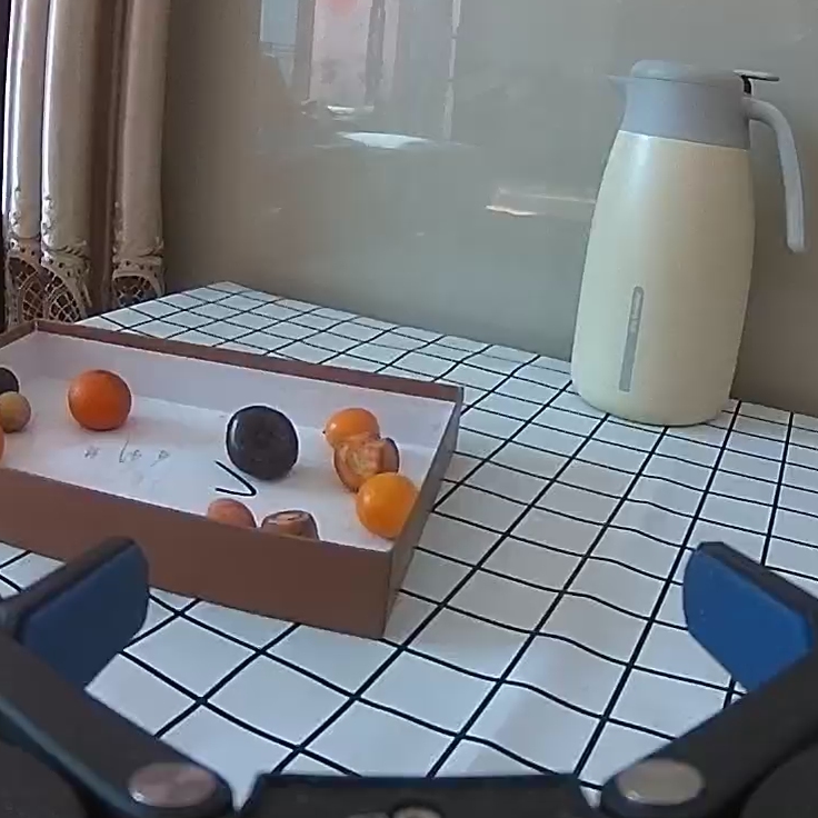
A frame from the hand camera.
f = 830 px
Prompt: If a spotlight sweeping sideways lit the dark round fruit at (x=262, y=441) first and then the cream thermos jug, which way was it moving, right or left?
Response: right

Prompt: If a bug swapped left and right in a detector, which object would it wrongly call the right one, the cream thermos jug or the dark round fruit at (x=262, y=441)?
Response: the dark round fruit

